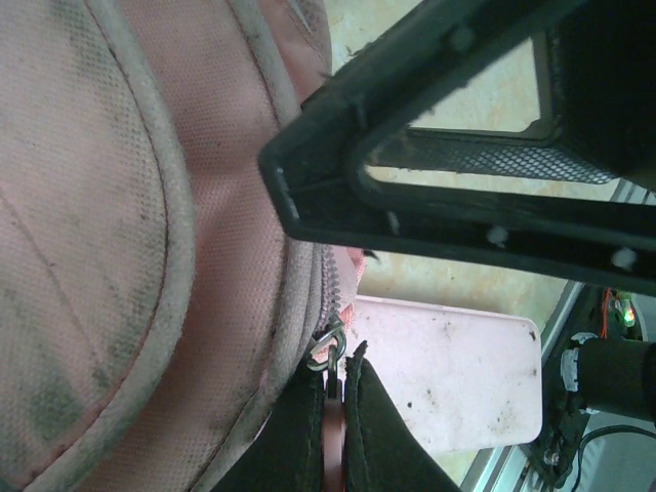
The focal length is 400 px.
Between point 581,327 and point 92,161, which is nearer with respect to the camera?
point 92,161

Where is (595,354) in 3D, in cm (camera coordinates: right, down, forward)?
(22.8, 9.2, 33.7)

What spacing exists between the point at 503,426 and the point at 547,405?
0.287ft

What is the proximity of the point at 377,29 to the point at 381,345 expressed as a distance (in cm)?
22.3

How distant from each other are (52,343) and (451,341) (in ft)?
0.702

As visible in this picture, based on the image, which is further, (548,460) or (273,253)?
(548,460)

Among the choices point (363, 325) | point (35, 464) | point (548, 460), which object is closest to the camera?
point (35, 464)

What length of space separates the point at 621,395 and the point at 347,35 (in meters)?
0.342

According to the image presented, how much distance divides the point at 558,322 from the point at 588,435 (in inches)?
4.05

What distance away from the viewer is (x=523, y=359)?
288 mm

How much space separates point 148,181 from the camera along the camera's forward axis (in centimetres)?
11.6

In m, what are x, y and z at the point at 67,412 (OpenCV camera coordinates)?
(-0.073, 0.047, 0.112)

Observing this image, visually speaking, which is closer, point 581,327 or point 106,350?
point 106,350

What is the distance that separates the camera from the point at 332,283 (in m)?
0.112

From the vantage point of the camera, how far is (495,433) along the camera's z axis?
0.263 metres

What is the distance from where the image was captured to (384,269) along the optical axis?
0.261 metres

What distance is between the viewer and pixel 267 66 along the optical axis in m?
0.118

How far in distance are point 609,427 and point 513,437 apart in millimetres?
190

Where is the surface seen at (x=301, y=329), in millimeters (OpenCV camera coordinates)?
(-6, 21, 101)

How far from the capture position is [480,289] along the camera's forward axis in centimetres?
31.4

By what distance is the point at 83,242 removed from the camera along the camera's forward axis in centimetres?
11.8

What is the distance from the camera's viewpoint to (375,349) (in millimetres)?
225

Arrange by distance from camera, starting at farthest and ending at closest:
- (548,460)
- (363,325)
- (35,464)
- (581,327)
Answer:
(581,327)
(548,460)
(363,325)
(35,464)
